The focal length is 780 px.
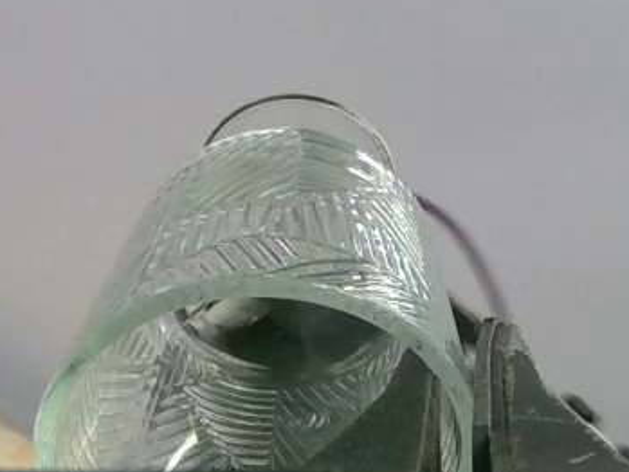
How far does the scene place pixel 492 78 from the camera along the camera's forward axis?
31.08 inches

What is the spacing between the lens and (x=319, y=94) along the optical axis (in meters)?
0.839

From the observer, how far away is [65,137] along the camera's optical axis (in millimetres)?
923

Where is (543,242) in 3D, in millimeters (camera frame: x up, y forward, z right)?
(-7, 820, 249)

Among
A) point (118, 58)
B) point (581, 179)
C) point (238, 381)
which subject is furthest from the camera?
point (118, 58)

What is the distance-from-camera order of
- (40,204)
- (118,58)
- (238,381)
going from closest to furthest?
(238,381), (118,58), (40,204)

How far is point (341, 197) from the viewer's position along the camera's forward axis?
144mm

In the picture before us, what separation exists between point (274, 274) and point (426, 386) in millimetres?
29

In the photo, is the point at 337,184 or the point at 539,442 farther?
the point at 337,184

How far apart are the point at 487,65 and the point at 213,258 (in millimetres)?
710

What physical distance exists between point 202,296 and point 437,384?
0.039 m

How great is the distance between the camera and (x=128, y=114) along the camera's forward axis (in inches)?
35.39

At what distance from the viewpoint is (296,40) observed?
830 millimetres

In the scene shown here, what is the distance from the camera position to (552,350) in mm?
849

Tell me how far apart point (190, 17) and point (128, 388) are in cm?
74.6

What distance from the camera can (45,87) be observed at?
0.913 meters

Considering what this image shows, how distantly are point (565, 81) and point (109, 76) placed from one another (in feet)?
1.593

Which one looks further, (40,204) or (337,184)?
(40,204)

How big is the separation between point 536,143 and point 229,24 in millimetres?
343

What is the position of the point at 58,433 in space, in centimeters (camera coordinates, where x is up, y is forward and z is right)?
(-3.3, 14.1, -4.2)

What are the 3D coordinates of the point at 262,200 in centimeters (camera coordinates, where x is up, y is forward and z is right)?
(0.6, 14.1, -0.8)

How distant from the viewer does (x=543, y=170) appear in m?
0.801
